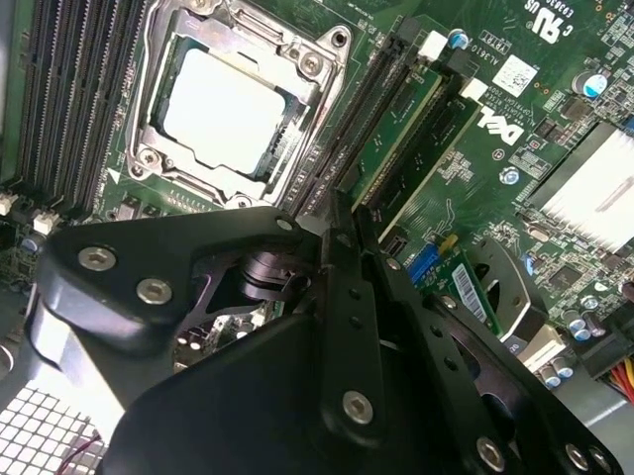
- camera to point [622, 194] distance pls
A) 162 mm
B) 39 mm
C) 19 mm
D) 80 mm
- A
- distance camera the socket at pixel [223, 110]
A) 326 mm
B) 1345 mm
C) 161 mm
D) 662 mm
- C
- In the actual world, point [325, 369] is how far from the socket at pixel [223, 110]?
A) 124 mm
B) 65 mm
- A
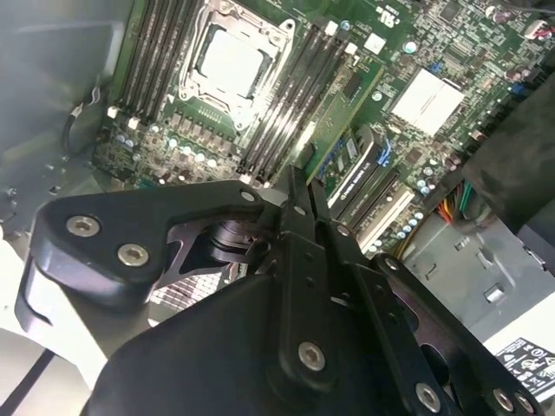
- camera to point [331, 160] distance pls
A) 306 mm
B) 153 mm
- A
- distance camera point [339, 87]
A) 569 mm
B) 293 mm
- B
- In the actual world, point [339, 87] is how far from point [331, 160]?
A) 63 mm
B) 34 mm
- A
